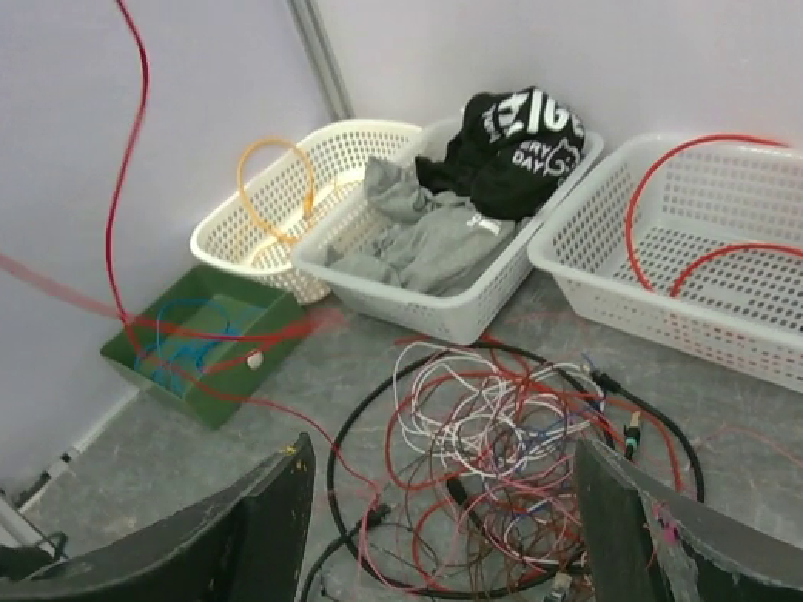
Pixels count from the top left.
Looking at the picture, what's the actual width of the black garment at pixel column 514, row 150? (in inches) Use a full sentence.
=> The physical width of the black garment at pixel column 514, row 150 comes out to 5.7 in.
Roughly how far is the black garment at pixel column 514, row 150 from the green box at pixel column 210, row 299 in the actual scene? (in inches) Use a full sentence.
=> The segment joining the black garment at pixel column 514, row 150 and the green box at pixel column 210, row 299 has a length of 18.8 in.
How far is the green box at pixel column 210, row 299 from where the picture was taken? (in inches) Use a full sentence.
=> The camera's distance to the green box at pixel column 210, row 299 comes out to 34.0 in.
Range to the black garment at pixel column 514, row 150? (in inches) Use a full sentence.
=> From the lens, the black garment at pixel column 514, row 150 is about 27.2 in away.
